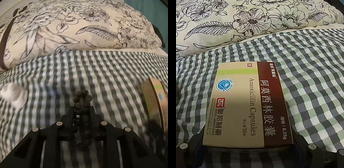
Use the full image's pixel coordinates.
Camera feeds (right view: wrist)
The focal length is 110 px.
Before I do anything, I need to know how wide the medicine box located at (248, 104) is. -> 3 inches
Looking at this photo, what's the depth of the medicine box located at (248, 104)? -> 4 inches
